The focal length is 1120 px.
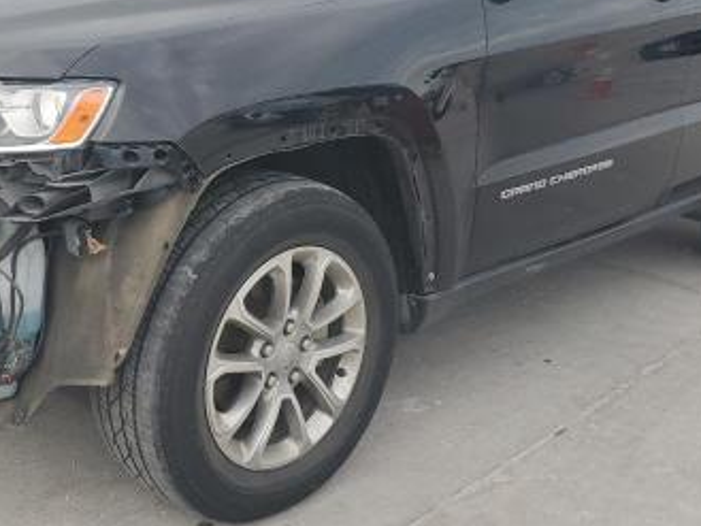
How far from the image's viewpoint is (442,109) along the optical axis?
3.03 meters

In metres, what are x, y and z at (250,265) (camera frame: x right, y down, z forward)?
(-0.24, 0.00, 2.64)

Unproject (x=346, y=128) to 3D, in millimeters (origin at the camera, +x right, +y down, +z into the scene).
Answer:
(-11, -338, 2819)

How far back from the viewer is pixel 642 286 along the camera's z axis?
4963 mm

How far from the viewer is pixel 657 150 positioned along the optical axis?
4.01 meters

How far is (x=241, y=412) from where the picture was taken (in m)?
2.82

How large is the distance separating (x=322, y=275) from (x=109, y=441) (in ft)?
2.20

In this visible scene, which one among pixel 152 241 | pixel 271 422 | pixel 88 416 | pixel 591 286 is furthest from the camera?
pixel 591 286

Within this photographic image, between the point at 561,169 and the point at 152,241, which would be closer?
the point at 152,241

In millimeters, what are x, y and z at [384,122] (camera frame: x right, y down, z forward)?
(88, -363, 2889)

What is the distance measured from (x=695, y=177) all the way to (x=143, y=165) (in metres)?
2.70

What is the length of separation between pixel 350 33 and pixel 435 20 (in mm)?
317

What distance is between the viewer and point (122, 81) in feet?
7.74

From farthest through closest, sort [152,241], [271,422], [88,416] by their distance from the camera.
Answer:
[88,416], [271,422], [152,241]

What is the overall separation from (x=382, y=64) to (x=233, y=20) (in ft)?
1.45

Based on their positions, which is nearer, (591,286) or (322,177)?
(322,177)

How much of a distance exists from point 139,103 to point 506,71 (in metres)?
1.25

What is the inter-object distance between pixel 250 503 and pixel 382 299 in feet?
2.11

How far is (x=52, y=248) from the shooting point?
245cm

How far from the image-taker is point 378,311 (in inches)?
121

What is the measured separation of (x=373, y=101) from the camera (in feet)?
9.29

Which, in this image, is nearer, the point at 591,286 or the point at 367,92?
the point at 367,92

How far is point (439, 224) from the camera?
3.17 meters
